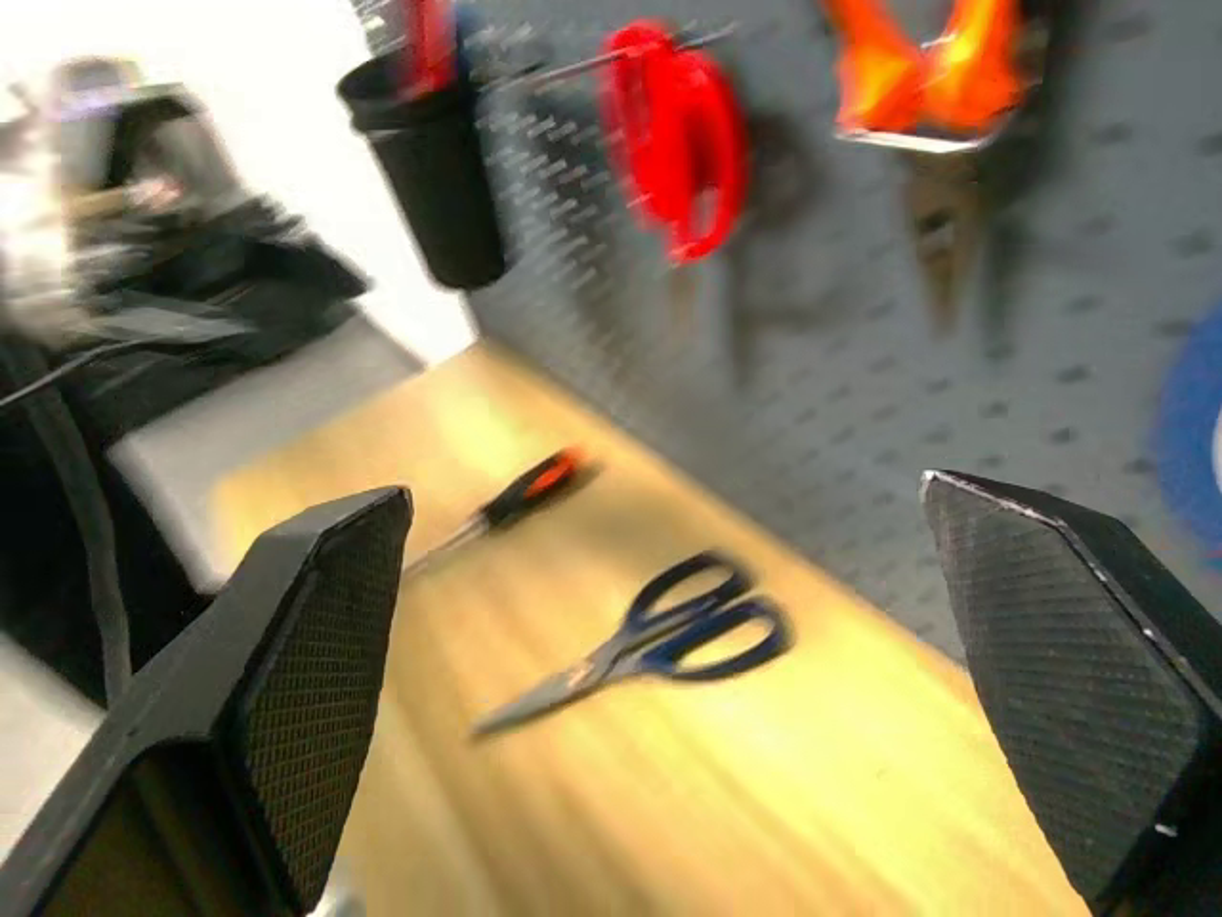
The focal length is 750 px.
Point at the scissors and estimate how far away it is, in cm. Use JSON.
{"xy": [655, 635], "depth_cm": 41.2}
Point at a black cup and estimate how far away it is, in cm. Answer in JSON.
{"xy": [422, 138], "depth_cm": 37.5}
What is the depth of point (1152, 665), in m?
0.06
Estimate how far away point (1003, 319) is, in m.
0.24
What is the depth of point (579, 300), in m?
0.52
